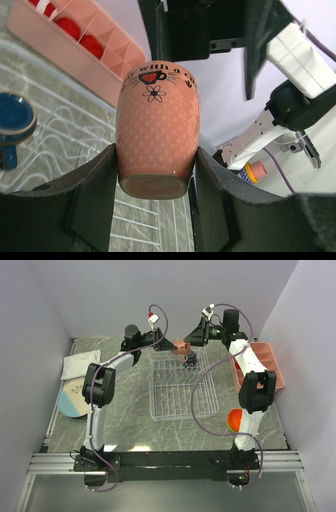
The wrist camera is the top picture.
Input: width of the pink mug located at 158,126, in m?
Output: 0.056 metres
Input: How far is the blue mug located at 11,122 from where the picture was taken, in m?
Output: 0.218 metres
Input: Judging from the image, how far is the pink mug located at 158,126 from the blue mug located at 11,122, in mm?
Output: 186 millimetres
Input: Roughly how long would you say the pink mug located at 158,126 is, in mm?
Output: 99 millimetres
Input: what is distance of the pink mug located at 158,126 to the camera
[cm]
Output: 12.4 centimetres
